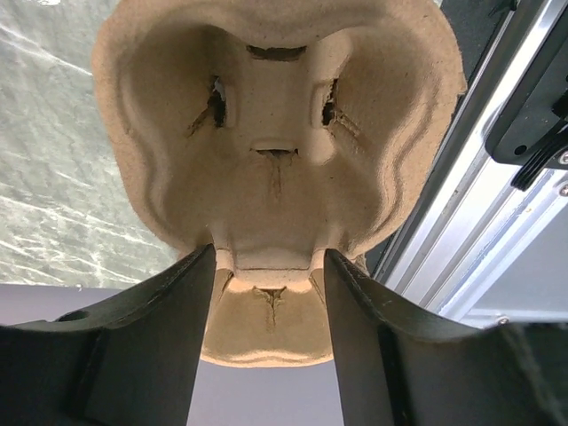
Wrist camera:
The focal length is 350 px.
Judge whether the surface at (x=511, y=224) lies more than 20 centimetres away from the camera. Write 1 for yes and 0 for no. 1
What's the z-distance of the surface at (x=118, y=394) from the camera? Around 6.6 centimetres.
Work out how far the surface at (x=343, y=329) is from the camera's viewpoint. Around 10.5 centimetres.
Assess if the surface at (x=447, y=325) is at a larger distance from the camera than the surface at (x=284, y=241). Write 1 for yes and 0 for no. 0
